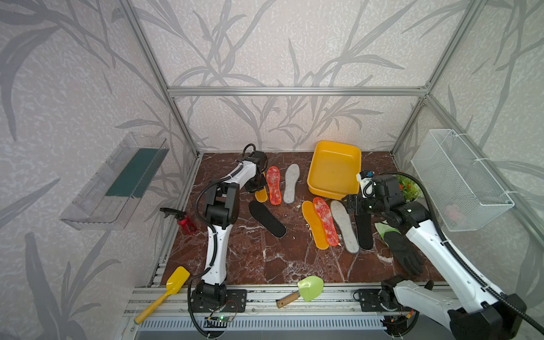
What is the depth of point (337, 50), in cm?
85.4
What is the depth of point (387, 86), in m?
0.96
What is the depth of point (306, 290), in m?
0.78
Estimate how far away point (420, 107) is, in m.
1.01
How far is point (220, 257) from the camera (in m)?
0.64
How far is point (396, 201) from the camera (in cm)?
57.1
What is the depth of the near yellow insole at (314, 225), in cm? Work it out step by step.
Endpoints: (304, 201), (325, 249)
Real span ≈ 23.9 cm
Span in the image = √((325 - 304)² + (249 - 201)²) = 52 px
Focal length ≈ 210 px
Depth = focal length · real span / span in the image = 210 · 23.9 / 52 = 96.5 cm
